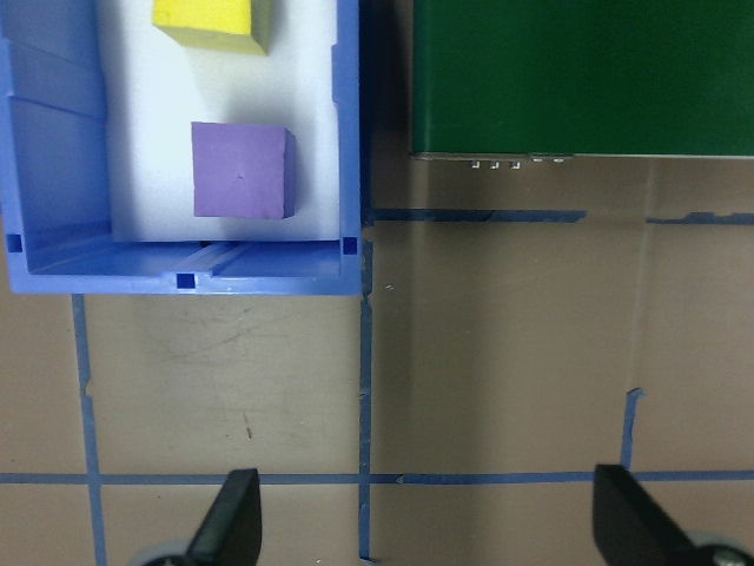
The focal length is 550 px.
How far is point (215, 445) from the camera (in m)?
0.486
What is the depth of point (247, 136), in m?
0.347
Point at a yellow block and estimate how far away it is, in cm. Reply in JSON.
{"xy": [210, 18], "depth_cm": 33.3}
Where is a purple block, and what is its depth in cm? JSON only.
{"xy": [242, 171], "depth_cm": 35.0}
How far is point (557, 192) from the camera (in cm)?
45.2
